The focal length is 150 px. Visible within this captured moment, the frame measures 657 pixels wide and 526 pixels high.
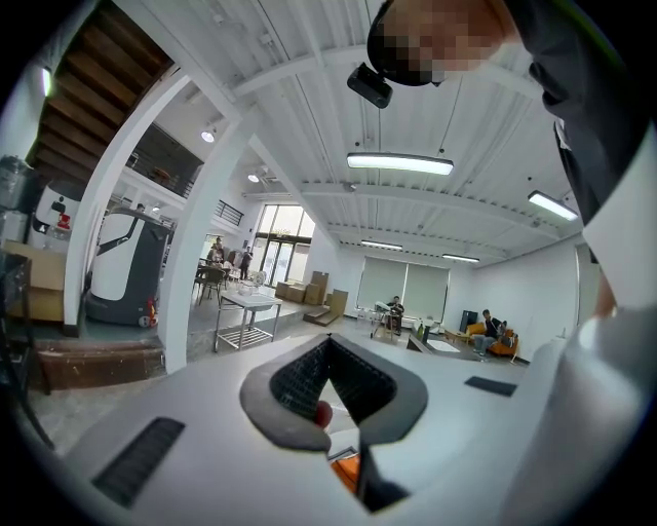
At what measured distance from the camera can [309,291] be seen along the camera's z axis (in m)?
5.391

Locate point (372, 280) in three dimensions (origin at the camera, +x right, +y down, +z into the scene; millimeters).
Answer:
(1492, 707, 5089)

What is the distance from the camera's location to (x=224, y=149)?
1.125 meters

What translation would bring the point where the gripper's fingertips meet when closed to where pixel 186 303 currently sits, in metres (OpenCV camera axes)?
(-1.249, 0.329, 0.939)

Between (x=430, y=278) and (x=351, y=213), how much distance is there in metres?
3.617

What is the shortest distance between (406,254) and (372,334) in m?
2.924

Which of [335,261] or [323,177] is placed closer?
[323,177]

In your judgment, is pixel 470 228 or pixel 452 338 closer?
pixel 470 228

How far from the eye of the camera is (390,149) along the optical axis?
5.199 ft

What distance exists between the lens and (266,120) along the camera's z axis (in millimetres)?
1421

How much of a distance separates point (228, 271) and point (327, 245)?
11.001 ft

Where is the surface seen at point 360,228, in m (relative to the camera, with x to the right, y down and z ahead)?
(0.914, -0.880, 4.201)

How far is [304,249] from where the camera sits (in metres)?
5.360

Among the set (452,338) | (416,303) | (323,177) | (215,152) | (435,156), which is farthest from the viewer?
(416,303)

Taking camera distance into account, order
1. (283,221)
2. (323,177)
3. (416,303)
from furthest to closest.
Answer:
(283,221) > (416,303) > (323,177)

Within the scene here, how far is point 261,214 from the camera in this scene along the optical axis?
5.658 metres

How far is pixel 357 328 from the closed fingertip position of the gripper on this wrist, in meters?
4.794

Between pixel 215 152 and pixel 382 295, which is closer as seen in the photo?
pixel 215 152

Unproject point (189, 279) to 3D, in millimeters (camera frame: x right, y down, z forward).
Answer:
(-1203, 173, 1074)

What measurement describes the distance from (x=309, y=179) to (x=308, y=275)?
141.32 inches

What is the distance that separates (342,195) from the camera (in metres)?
2.529

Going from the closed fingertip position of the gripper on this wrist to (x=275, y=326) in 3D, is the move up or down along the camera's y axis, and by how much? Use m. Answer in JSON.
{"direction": "down", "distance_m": 0.887}

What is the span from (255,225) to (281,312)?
3.780m

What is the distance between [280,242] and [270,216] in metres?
1.173

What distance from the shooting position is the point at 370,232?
4149 mm

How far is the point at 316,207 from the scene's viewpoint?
3463mm

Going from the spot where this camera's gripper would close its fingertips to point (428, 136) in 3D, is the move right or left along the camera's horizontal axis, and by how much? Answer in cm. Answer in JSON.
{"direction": "right", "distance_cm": 108.2}
